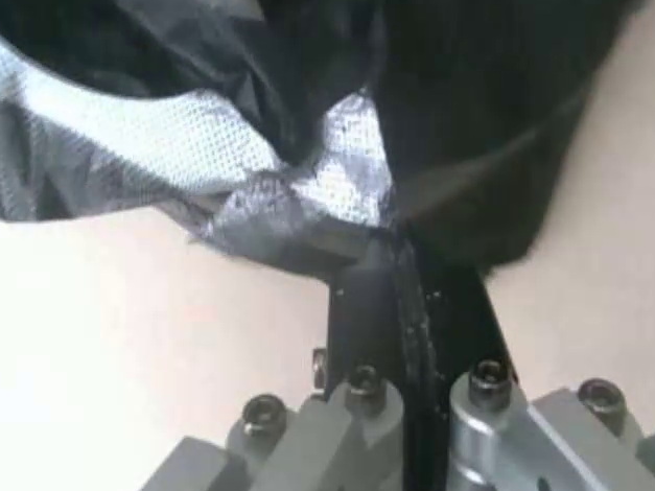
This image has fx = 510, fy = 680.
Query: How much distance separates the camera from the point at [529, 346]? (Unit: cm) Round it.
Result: I'd say 35 cm.
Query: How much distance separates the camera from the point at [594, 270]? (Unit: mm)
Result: The point at [594, 270] sits about 317 mm away.
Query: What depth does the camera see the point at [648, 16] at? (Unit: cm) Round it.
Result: It's roughly 24 cm from the lens.
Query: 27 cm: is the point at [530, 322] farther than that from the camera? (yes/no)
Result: Yes
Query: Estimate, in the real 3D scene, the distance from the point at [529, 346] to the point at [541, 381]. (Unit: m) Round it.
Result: ~0.03 m
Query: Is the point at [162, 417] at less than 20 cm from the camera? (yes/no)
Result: No
